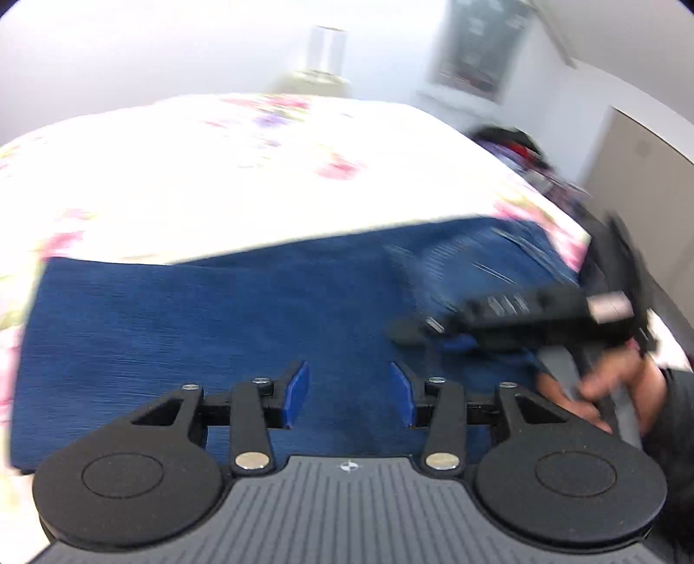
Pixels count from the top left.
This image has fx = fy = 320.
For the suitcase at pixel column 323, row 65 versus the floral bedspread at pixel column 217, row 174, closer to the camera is the floral bedspread.
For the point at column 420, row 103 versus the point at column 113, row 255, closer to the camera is the point at column 113, row 255.
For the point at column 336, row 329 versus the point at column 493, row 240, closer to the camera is the point at column 336, row 329.
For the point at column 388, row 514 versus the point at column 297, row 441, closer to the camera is the point at column 388, row 514.
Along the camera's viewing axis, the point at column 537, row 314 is 16.0 cm out.
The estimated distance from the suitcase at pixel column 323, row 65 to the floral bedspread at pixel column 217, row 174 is 163.5 cm.
